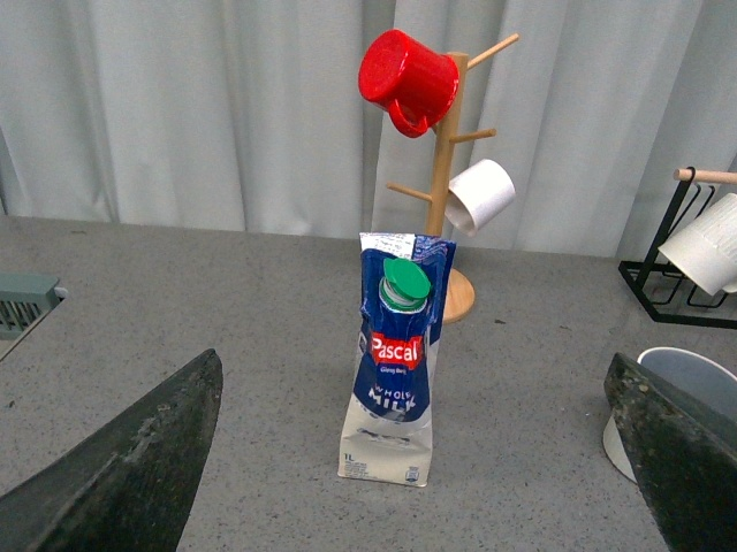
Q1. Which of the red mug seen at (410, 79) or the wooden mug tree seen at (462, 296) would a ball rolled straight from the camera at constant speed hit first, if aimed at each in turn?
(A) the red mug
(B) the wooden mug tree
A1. (A) the red mug

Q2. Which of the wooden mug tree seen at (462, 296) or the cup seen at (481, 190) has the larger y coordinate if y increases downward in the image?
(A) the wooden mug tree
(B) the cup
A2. (A) the wooden mug tree

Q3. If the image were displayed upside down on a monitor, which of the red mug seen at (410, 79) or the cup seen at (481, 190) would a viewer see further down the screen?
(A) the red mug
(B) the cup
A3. (A) the red mug

